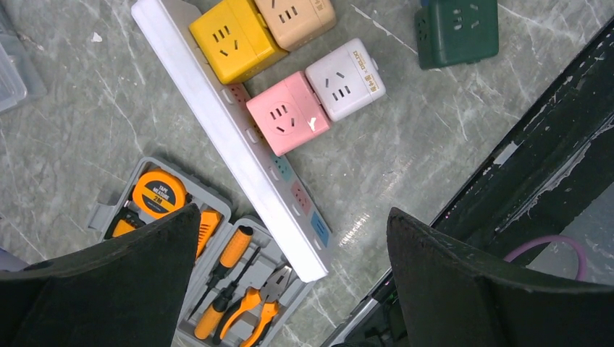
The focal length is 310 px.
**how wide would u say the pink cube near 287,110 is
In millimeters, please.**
59

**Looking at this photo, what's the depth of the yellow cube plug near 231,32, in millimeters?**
271

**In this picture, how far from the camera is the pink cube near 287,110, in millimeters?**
285

